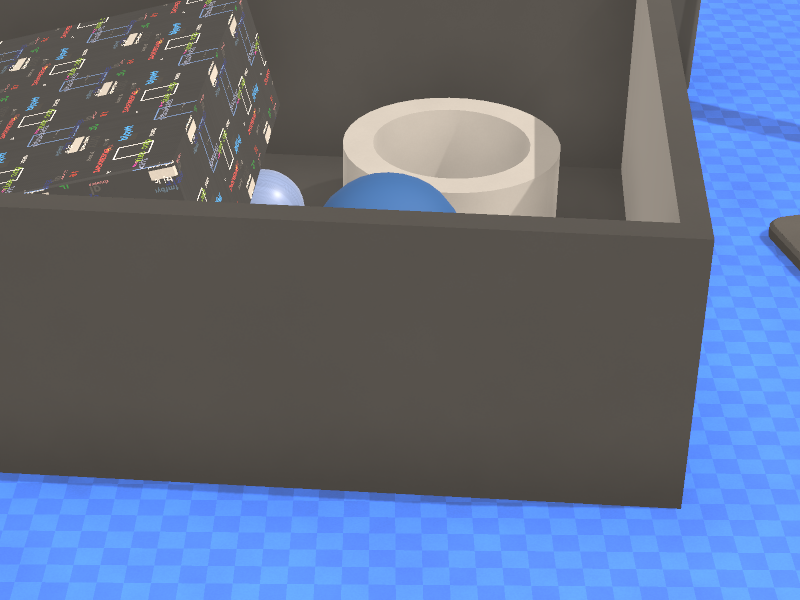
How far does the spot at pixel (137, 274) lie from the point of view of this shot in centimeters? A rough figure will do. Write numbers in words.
Sixty-four centimetres.
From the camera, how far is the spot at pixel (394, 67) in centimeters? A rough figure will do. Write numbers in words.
Ninety centimetres.
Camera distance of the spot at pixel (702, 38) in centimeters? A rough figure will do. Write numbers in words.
One hundred nine centimetres.
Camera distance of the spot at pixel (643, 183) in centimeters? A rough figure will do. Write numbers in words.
Seventy-eight centimetres.
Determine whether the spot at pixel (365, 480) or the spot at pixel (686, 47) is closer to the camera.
The spot at pixel (365, 480).
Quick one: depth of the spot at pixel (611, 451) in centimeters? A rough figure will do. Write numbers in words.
Sixty-six centimetres.
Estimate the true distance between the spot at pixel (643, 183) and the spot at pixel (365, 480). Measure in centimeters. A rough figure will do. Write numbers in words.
Twenty centimetres.
